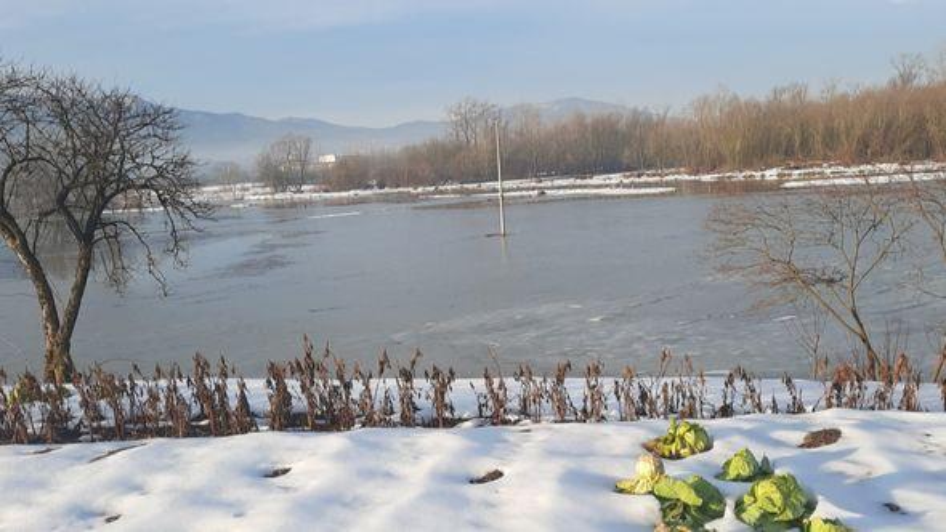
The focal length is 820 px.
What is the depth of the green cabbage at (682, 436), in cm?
453.5
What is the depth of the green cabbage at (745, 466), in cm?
406.2
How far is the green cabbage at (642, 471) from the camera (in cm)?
393.6
